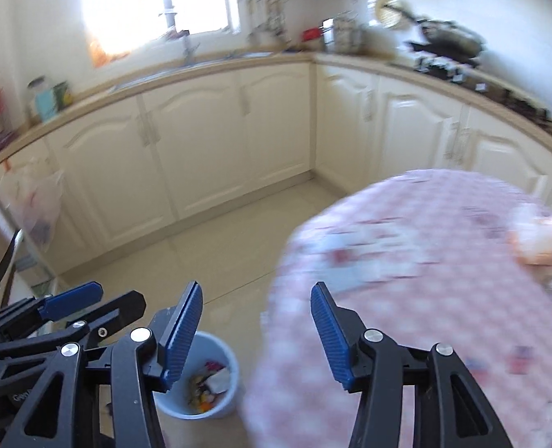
Query: need distance the pink checked tablecloth @ [440, 305] to pixel [65, 200]
Result: 123.6 cm
Query: Measure the straight-line distance from pixel [253, 299] to the blue bin @ [230, 401].
Result: 51.0 cm
Query: In this image, is pixel [456, 240] over 40 cm away from the camera? Return a boolean.
Result: False
